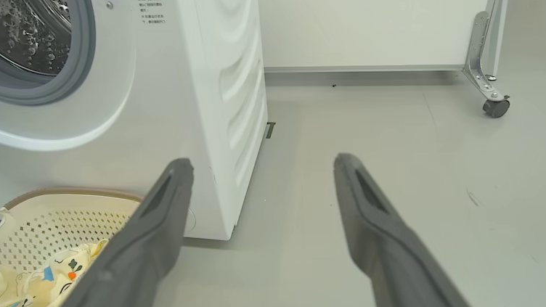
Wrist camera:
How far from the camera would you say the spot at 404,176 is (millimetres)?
817
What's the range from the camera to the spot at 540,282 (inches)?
23.4
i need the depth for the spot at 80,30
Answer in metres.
0.456
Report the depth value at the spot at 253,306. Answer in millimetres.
599
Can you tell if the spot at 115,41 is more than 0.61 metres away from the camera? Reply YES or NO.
NO
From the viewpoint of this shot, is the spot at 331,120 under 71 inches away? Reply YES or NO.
YES
